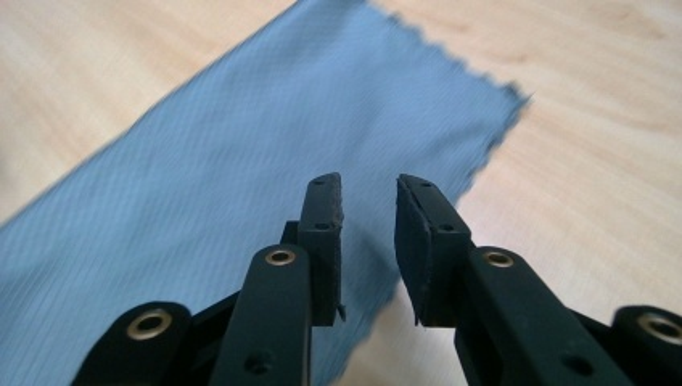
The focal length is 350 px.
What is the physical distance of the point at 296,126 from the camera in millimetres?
150

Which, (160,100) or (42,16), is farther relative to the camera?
(42,16)

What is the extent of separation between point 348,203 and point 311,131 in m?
0.04

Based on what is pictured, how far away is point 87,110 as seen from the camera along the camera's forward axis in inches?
6.07

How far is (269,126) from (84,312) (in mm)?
93

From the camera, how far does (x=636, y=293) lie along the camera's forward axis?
116 mm

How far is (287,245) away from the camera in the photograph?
7.6cm

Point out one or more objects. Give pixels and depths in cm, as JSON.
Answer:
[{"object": "cloth", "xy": [208, 200], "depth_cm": 13.2}]

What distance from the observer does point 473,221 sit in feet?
0.42

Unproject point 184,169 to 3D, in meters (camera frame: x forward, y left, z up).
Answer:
(0.139, 0.062, 0.009)

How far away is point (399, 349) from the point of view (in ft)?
0.36

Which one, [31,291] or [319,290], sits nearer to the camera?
[319,290]

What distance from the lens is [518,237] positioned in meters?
0.13

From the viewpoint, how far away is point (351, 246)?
12.4 cm

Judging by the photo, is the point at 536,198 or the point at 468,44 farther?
the point at 468,44

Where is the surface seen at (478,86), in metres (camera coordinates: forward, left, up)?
(0.161, -0.064, 0.049)

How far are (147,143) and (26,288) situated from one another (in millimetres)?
65

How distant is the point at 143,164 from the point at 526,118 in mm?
162
